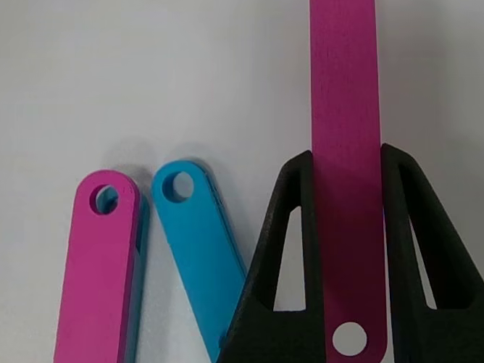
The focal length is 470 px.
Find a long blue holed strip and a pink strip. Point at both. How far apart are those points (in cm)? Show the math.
Long blue holed strip: pixel (195, 224), depth ≈ 14.5 cm
Pink strip: pixel (343, 24), depth ≈ 12.7 cm
Offset in the image plane ≈ 7.1 cm
Depth offset = 14.5 - 12.7 = 1.8 cm
Straight-line distance = √(offset in the image plane² + depth offset²) = √(7.1² + 1.8²) = 7.3 cm
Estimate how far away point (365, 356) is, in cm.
12.2
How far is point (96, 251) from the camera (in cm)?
14.1
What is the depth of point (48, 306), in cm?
15.2
